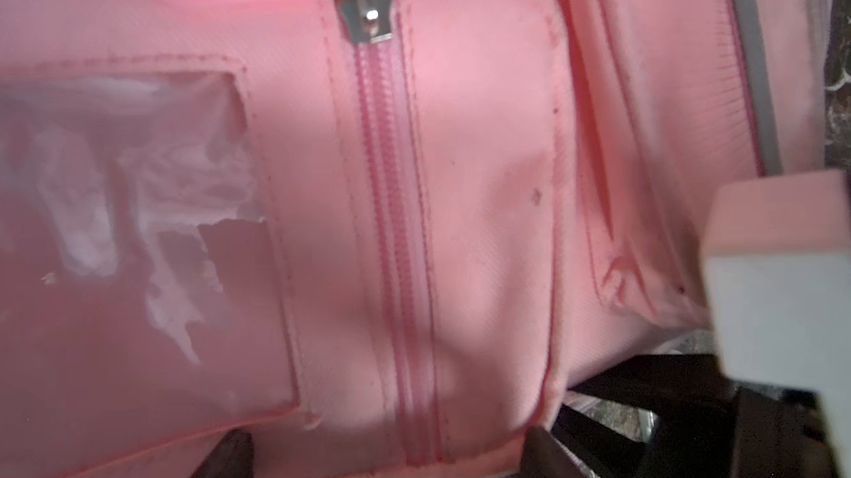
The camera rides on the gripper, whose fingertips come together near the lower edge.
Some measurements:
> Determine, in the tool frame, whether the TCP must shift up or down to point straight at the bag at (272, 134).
up
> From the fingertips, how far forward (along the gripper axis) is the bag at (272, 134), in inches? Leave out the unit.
0.9
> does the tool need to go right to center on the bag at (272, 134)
no
